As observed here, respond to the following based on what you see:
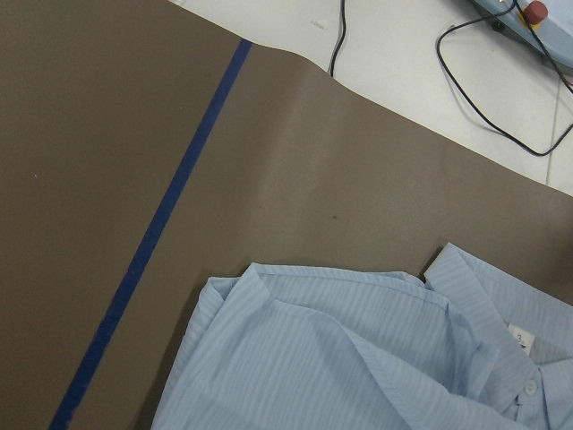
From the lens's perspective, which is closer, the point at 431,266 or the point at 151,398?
the point at 151,398

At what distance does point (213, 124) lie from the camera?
31.9 centimetres

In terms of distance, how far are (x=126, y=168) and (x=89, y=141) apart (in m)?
0.032

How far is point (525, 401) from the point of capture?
327 mm

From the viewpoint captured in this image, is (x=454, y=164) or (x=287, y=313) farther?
(x=454, y=164)

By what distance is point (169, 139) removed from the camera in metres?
0.307

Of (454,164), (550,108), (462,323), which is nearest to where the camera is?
(462,323)

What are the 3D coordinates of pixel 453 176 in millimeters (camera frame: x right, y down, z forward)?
(147, -37, 369)

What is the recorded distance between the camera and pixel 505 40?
1.910 feet

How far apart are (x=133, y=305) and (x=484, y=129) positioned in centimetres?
46.8

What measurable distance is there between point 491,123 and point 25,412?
1.836 feet

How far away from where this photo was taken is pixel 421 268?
1.104 feet

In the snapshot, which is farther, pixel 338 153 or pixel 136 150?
pixel 338 153

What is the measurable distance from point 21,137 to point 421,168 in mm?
306

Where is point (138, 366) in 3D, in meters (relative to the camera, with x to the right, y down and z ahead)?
(-0.093, 0.094, 0.261)

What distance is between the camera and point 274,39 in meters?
0.476

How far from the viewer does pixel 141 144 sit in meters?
0.300

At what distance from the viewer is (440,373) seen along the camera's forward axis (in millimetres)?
316

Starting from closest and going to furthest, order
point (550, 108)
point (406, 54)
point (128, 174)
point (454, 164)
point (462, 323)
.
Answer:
point (128, 174), point (462, 323), point (454, 164), point (406, 54), point (550, 108)

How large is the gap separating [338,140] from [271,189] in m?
0.075

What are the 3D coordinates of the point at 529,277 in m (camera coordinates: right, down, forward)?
(0.211, 0.052, 0.362)

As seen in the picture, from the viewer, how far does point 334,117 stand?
35.1cm

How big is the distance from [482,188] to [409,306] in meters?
0.134
